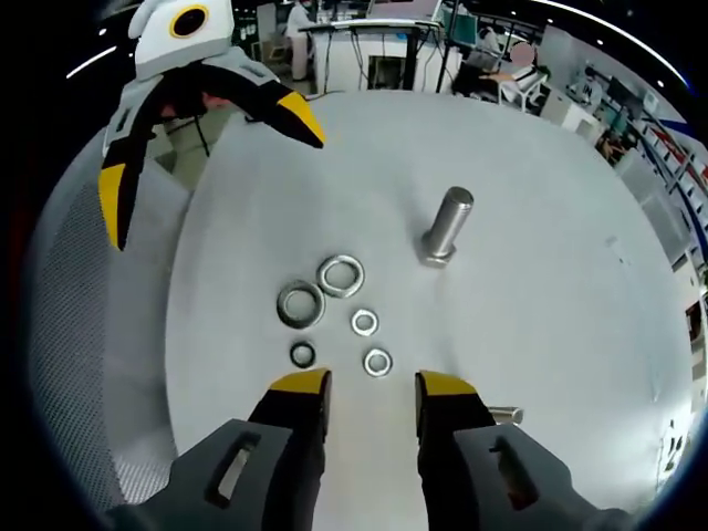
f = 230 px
Q: Give me the range from the camera to the large bolt seen at 445,228. Use millimeters. Leave out the unit.
A: 146
Q: need distance the spot at 227,232 to the large bolt seen at 445,228
Use millimeters. Leave out the unit.
A: 184
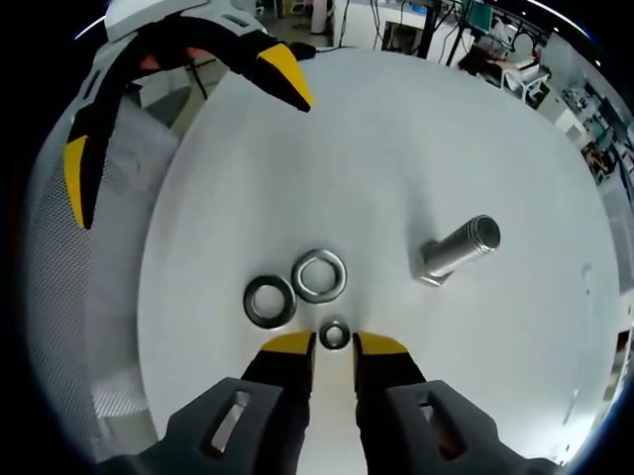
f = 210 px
Q: Give me the range from the camera to the spot at 343,212. Use millimeters. Leave out the unit.
A: 149
Q: need distance the small washer seen at 335,333 to the spot at 291,122
Use millimeters. Leave out the unit.
A: 191
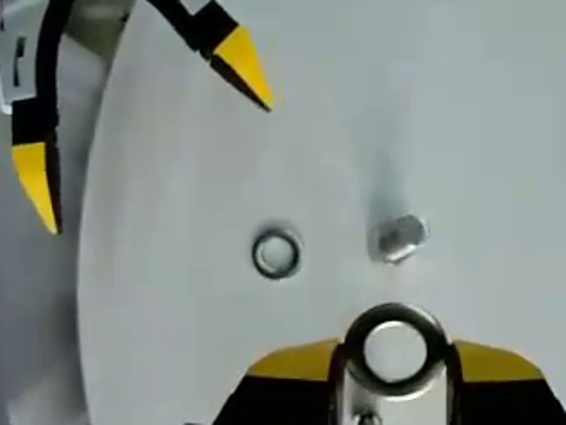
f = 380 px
Q: Give me the range from the camera to the metal washer seen at 393,352. Use millimeters. Leave out the unit.
A: 242
Q: need distance the metal washer seen at 393,352 to the spot at 90,275
Use millimeters. Leave out the unit.
A: 236
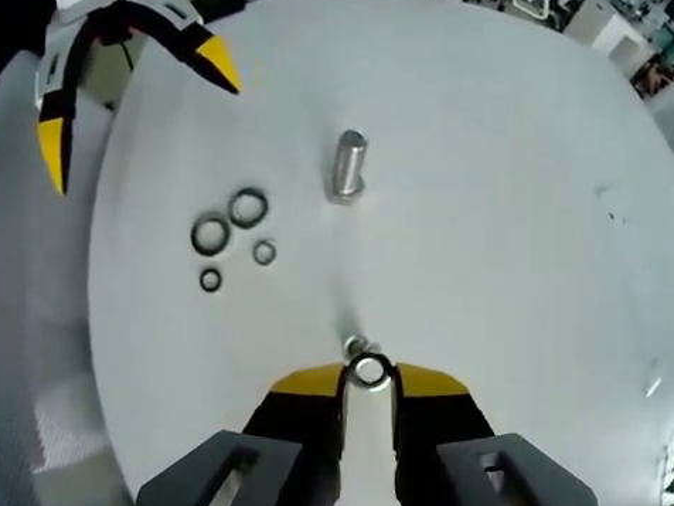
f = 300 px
Q: Give me the range from the camera to the spot at 201,220. Use millimeters. Leave out the unit.
A: 225
Q: need distance the spot at 432,6 to the spot at 288,170
Use millimeters. Leave out the unit.
A: 434
